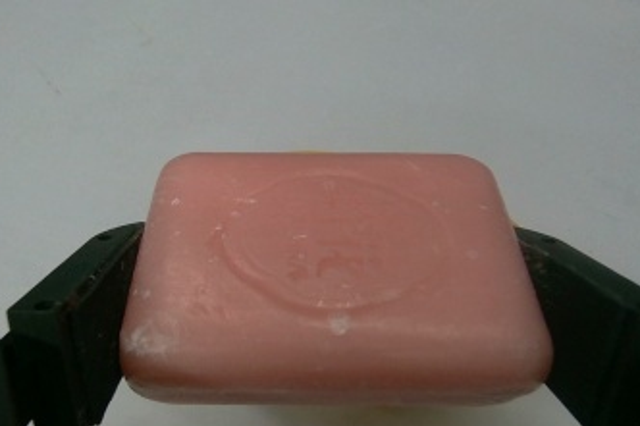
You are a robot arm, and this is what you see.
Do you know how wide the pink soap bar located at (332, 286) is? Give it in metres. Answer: 0.049 metres.
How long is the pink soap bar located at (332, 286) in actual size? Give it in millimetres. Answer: 72 millimetres.
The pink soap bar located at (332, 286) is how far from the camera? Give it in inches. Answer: 2.9 inches.
